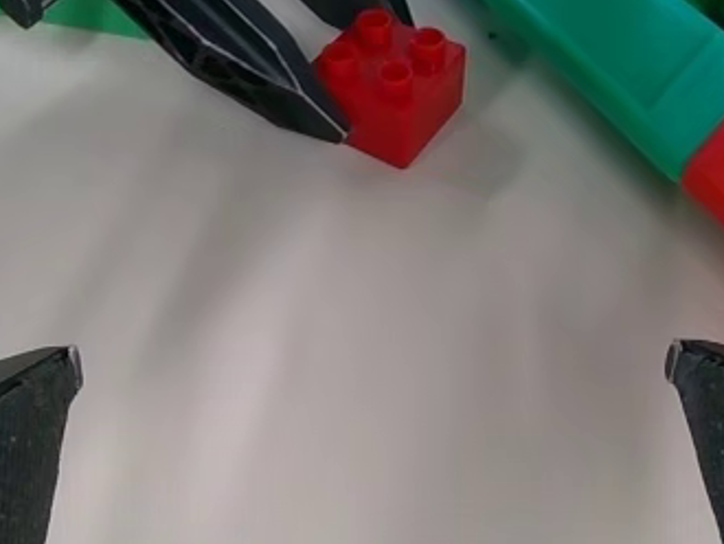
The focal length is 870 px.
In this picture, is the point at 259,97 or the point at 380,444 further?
the point at 259,97

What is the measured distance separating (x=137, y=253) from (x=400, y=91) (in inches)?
2.94

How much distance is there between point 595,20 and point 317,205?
0.256 ft

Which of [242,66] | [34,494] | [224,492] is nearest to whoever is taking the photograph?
[34,494]

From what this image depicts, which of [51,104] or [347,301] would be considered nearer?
[347,301]

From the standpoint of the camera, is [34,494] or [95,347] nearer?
[34,494]

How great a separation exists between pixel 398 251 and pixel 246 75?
5.7cm

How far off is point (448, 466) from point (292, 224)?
0.07 m

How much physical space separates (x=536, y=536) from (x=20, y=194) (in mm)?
152

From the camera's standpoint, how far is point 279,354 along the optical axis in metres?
0.19

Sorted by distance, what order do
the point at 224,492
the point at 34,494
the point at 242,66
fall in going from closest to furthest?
the point at 34,494 < the point at 224,492 < the point at 242,66

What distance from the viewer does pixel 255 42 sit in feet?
0.69

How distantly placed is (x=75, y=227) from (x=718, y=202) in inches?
5.84

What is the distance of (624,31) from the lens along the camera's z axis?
19.9cm

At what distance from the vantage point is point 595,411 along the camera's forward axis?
0.575 feet

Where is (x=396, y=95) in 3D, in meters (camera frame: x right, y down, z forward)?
(0.008, -0.043, 0.214)

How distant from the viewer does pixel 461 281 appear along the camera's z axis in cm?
19.9

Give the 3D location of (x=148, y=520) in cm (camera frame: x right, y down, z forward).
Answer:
(-4.1, 4.8, 16.4)

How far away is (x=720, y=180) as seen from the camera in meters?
0.18

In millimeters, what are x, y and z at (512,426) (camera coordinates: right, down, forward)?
(30, 31, 174)

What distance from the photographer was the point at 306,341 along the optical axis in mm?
190

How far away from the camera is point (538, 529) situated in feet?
0.53

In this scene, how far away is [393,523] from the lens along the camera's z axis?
0.16 meters
